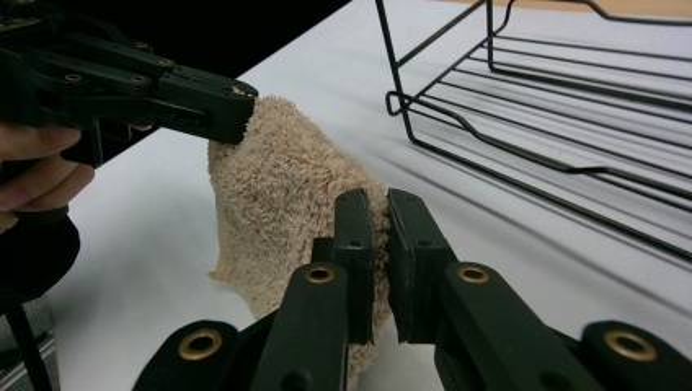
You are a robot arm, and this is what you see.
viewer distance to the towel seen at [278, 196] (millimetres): 148
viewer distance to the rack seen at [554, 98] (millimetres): 262
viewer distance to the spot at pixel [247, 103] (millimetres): 160
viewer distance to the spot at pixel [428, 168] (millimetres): 253
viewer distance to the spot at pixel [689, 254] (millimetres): 165
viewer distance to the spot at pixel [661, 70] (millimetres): 248
